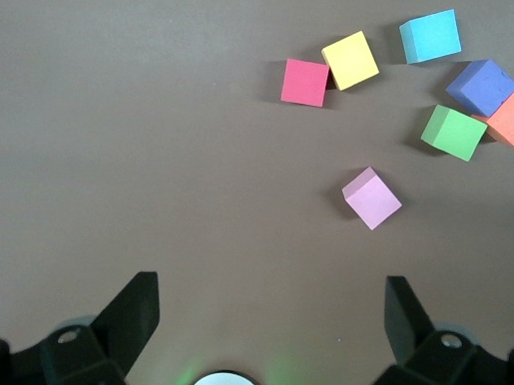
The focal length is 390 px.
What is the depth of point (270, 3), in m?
0.59
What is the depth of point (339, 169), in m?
0.63
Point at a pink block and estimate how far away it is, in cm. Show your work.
Location: (367, 194)
Edges: (354, 179), (386, 217)
Size in the image = sqrt((386 - 354)^2 + (217 - 179)^2) = 50 px
Real size: about 7.5 cm
Depth = focal length * real size / size in the image = 390 * 7.5 / 50 = 58.5 cm
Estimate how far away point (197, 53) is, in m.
0.60
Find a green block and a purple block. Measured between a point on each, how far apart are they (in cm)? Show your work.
Green block: pixel (454, 133), depth: about 55.6 cm
Purple block: pixel (483, 86), depth: about 54.2 cm
Offset across the image: about 7.5 cm
Depth offset = 55.6 - 54.2 = 1.4 cm
Distance = sqrt(offset across the image^2 + depth offset^2) = sqrt(7.5^2 + 1.4^2) = 7.6 cm
